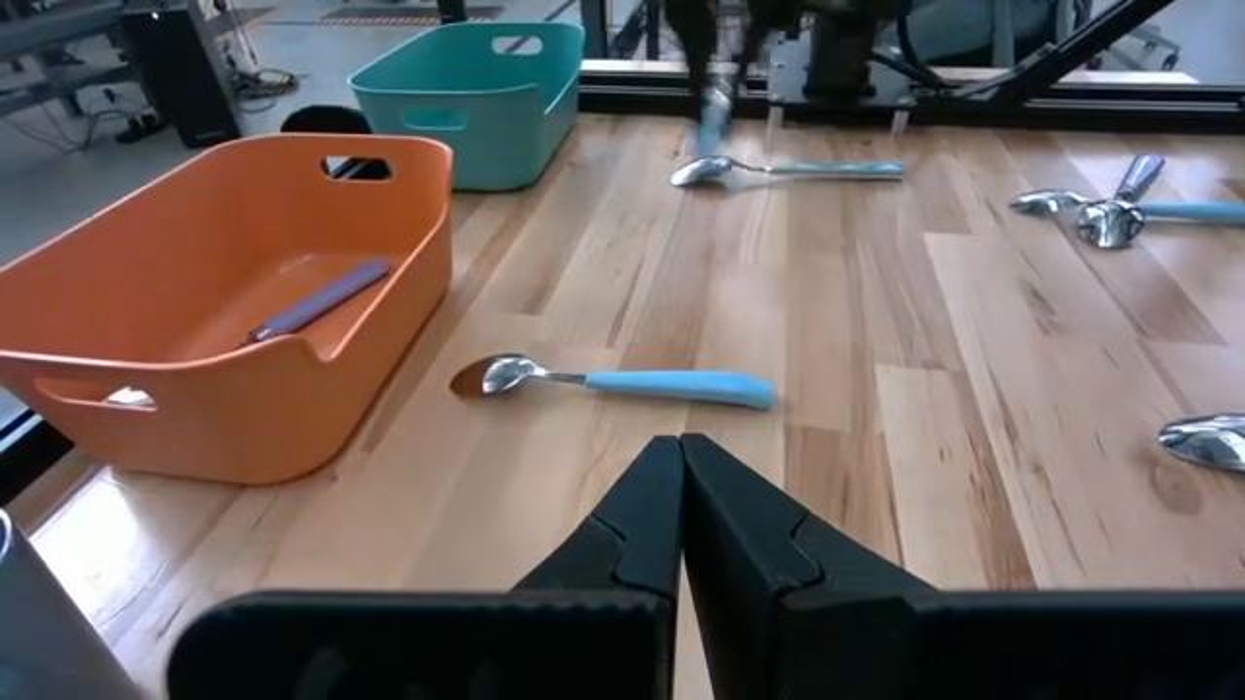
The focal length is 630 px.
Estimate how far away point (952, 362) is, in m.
0.312
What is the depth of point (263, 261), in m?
0.383
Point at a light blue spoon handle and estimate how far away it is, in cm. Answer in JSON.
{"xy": [697, 385], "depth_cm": 29.0}
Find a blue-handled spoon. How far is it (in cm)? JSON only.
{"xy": [498, 372], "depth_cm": 31.0}
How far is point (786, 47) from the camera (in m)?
0.640
